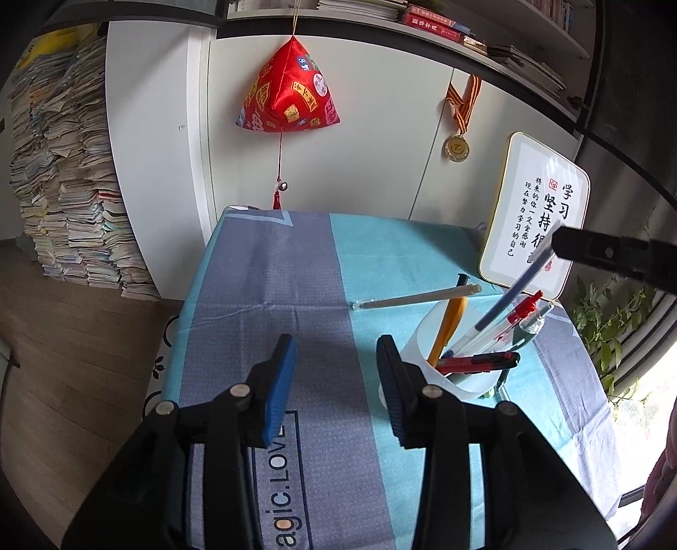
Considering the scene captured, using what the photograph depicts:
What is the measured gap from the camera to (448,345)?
0.188 meters

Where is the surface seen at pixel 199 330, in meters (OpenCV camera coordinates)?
(-0.140, 0.054, 0.228)

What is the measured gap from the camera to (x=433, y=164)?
1.863 ft

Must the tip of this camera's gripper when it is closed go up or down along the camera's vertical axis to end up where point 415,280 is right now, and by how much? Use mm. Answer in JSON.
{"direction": "up", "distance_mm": 29}

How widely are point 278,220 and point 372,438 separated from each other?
317 millimetres

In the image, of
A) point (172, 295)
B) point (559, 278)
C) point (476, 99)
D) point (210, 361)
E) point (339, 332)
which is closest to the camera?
point (210, 361)

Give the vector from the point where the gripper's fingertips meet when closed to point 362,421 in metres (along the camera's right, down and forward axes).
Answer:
(0.019, 0.089, 0.065)

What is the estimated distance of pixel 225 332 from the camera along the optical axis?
234 mm

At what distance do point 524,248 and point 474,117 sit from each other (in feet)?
1.207

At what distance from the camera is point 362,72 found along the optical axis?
0.406 meters

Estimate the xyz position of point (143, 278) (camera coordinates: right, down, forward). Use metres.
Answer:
(-0.720, 0.007, 0.753)

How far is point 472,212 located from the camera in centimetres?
67.2

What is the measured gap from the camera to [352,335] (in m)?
0.258

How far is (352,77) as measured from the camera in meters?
0.413

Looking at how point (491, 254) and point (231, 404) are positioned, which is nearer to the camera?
point (231, 404)

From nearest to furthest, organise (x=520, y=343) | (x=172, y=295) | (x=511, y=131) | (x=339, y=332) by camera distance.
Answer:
(x=520, y=343)
(x=339, y=332)
(x=511, y=131)
(x=172, y=295)

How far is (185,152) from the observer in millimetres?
430

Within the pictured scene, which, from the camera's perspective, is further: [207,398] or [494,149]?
[494,149]

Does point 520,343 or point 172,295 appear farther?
point 172,295

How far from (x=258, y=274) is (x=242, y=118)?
350mm

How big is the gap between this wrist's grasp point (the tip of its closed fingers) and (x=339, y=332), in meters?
0.130

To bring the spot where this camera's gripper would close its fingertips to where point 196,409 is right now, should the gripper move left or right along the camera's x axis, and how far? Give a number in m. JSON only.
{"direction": "left", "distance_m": 0.047}

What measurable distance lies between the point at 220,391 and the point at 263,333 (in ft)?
0.237

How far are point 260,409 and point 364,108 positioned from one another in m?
0.565

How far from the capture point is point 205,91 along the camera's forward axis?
15.34 inches

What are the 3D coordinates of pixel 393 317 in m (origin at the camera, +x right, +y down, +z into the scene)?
(0.060, 0.045, 0.283)

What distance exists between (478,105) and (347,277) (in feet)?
1.749
